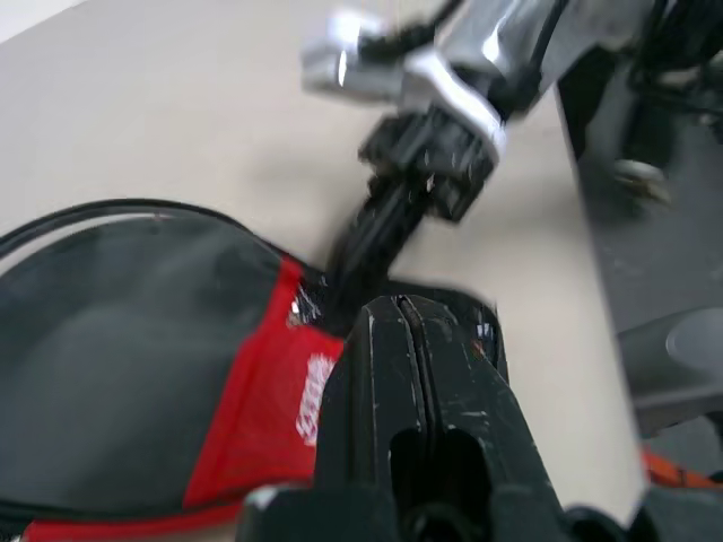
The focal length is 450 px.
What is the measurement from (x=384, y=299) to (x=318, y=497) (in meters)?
0.04

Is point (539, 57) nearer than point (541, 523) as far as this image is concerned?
No

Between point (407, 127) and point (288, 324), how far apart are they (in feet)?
0.38

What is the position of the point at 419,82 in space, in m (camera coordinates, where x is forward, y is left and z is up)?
(0.212, -0.028, 0.091)

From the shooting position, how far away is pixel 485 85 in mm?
220

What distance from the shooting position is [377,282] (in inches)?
9.57

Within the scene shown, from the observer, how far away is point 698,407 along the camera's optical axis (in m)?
0.37

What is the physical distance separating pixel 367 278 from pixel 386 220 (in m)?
0.03

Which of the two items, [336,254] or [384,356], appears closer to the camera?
[384,356]

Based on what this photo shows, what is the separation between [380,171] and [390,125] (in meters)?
0.02

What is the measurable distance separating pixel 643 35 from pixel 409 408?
0.898 ft

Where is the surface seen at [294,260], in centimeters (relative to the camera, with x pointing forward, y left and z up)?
(25.3, 3.8, 0.7)

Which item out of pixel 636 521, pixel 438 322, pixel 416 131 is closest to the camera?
pixel 636 521

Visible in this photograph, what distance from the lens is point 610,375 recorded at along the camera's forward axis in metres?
0.26

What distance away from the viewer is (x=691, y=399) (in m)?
0.36

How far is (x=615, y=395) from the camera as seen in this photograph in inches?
9.82

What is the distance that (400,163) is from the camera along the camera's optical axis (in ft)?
0.69

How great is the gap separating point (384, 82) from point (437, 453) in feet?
0.70

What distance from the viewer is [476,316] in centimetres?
25.0

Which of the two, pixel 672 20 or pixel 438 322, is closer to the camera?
pixel 438 322

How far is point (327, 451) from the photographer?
0.06 meters

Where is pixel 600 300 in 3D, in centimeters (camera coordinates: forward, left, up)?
(29.4, -15.8, -1.9)

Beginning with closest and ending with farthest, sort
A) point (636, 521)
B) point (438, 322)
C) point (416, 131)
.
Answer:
point (636, 521), point (438, 322), point (416, 131)
